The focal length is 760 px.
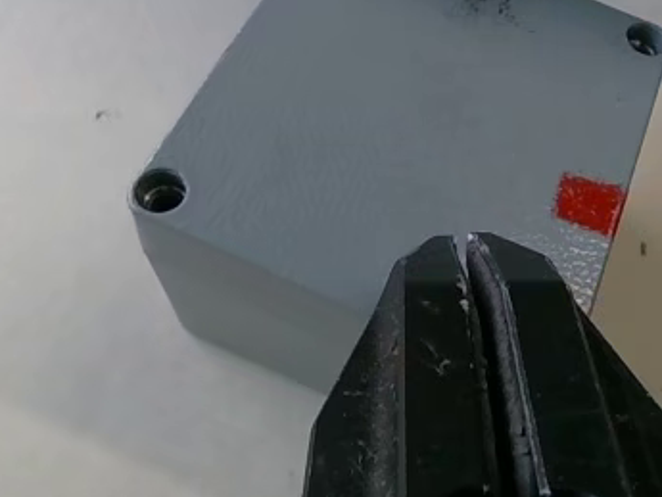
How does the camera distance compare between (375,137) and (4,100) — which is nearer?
(375,137)

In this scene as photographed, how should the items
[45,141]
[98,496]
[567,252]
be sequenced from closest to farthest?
[567,252]
[98,496]
[45,141]

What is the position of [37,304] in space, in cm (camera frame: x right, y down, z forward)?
(-6.2, 1.2, 16.7)

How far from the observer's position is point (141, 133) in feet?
0.61

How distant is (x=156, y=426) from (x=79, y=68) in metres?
0.09

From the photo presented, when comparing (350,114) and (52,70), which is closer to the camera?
(350,114)

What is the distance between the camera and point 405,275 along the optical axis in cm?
7.8

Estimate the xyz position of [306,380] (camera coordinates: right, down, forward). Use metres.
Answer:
(-0.005, 0.027, 0.157)

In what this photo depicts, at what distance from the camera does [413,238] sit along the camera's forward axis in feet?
0.37

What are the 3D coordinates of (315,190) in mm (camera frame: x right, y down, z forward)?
(-2, -9, 116)

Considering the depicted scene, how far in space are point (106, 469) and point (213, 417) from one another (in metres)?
0.02

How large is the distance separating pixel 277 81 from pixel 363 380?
68 mm

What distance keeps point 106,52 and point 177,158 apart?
9.3 centimetres

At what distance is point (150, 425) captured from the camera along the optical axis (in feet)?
0.52

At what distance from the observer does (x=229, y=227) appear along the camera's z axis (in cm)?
11.3

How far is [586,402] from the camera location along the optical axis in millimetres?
63

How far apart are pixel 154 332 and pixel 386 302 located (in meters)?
0.10

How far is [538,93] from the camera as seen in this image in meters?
0.13

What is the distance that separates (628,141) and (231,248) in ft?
0.22

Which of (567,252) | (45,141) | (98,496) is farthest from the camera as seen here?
(45,141)

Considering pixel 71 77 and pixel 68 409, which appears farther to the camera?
pixel 71 77

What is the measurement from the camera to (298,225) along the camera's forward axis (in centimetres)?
11.3

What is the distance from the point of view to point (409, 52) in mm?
128
